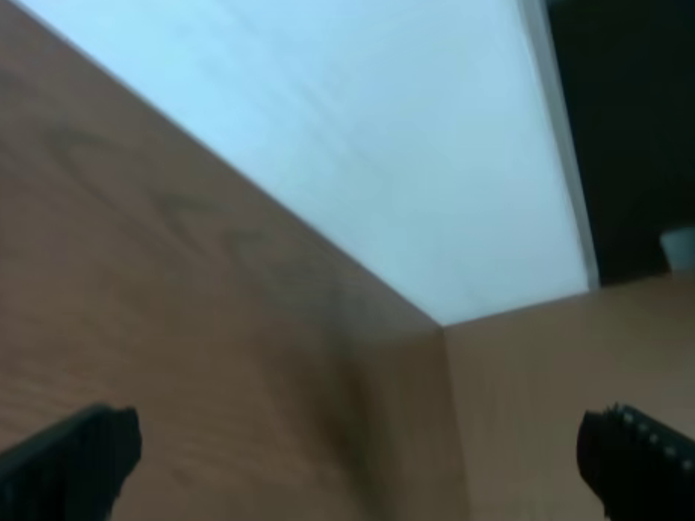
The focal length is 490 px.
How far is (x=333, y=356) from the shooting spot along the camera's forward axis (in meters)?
0.710

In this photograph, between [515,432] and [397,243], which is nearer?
[397,243]

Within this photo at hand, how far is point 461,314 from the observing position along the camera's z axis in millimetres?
1177

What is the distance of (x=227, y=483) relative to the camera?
465 mm

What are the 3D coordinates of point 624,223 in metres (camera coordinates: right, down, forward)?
(0.583, -0.078, 1.012)

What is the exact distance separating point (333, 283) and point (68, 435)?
0.689m

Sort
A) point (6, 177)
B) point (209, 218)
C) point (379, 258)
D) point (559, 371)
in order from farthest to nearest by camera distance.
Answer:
point (559, 371)
point (379, 258)
point (209, 218)
point (6, 177)

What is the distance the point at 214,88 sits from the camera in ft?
1.605

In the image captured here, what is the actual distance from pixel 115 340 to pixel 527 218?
2.071 feet

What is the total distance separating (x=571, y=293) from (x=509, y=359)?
208mm

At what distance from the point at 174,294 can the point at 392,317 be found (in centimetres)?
56.2

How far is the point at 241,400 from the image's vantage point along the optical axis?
51.2cm

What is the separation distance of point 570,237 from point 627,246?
0.306 m

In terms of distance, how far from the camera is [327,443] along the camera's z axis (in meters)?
0.638

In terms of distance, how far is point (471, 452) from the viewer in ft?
3.632

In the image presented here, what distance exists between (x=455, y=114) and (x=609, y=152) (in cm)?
42.5

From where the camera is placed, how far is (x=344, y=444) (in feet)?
2.204

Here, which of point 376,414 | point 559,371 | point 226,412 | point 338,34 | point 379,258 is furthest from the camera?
point 559,371

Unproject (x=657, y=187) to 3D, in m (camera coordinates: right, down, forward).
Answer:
(0.594, -0.141, 0.917)

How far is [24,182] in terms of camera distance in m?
0.364

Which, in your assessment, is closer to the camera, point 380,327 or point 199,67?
point 199,67

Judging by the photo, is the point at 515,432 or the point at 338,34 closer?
the point at 338,34

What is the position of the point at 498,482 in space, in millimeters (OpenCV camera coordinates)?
(330, 483, 1058)
